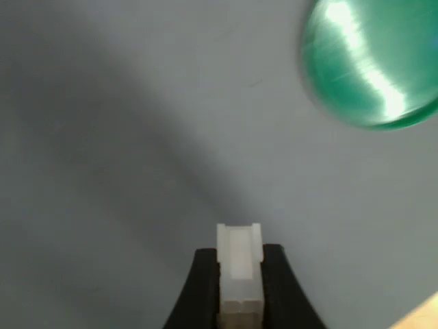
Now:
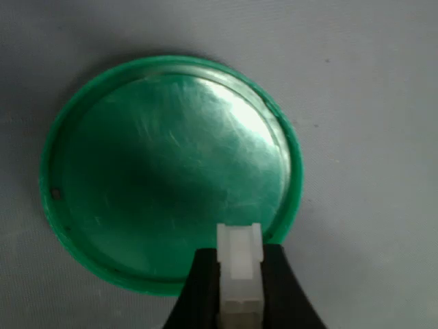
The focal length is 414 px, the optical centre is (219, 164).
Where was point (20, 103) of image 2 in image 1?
out of view
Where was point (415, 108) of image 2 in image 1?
out of view
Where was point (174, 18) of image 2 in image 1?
out of view
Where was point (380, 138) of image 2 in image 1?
out of view
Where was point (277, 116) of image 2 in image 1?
out of view
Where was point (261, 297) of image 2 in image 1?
on the gripper
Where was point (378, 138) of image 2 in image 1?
out of view
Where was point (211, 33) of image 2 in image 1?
out of view
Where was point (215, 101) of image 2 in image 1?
out of view
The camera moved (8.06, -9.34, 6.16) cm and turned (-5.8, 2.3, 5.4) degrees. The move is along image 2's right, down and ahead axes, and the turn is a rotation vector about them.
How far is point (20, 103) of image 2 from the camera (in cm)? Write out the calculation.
Same point in image 1: out of view, so can't triangulate
Depth by eye: about 13.1 cm
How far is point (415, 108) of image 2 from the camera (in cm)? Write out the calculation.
Same point in image 1: out of view, so can't triangulate
Depth by eye: about 15.1 cm
